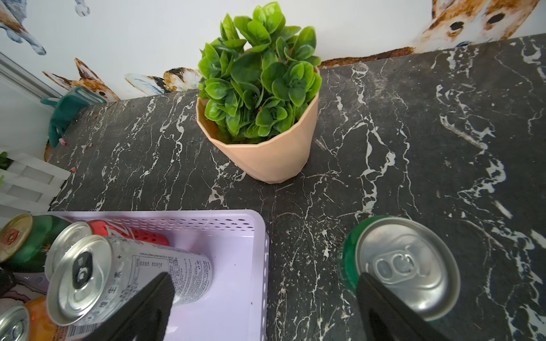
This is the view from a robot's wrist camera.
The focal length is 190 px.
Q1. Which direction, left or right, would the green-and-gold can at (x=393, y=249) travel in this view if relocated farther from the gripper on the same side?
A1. right

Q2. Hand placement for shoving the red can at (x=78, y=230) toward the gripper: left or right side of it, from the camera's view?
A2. left

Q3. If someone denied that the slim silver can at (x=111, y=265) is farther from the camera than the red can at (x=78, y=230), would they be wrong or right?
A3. right

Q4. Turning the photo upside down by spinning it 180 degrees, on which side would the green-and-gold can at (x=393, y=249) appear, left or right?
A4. left

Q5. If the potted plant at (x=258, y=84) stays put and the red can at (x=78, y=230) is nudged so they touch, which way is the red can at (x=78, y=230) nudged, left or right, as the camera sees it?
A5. right

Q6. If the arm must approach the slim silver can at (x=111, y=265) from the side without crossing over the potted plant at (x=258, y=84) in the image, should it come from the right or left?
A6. left

